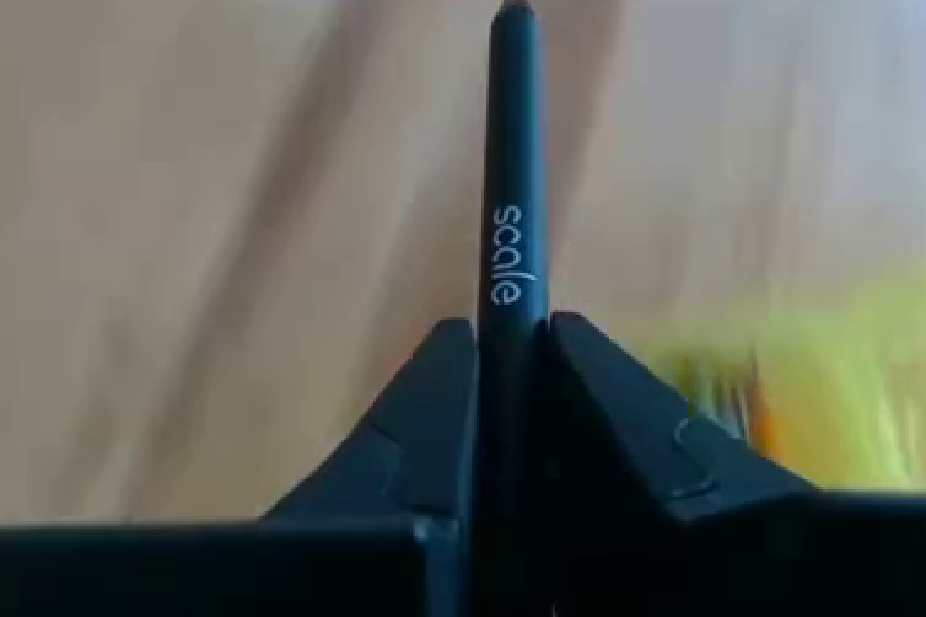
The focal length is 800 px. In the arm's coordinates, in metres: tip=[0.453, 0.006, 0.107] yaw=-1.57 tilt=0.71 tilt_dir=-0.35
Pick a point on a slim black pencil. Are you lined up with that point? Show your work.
Slim black pencil: at (514, 212)
Spot straight below the gripper: (351, 401)
Offset right in the image ≈ 0.000 m
Offset up in the image ≈ 0.018 m
Image right, in the arm's axes = (cos(yaw), sin(yaw)) = (cos(-1.57), sin(-1.57)) = (0.001, -1.000)
Image up, in the arm's axes = (-sin(yaw), cos(yaw)) = (1.000, 0.001)
Move = offset right × image right + offset up × image up = 0.000 × (0.001, -1.000) + 0.018 × (1.000, 0.001) = (0.018, 0.000) m
New position = tip + move = (0.453, 0.006) + (0.018, 0.000) = (0.471, 0.006) m
Distance to move = √(0.018² + 0.000²) = 0.018 m
Lined up (within 0.02 m)? 0.018 < 0.02, so yes
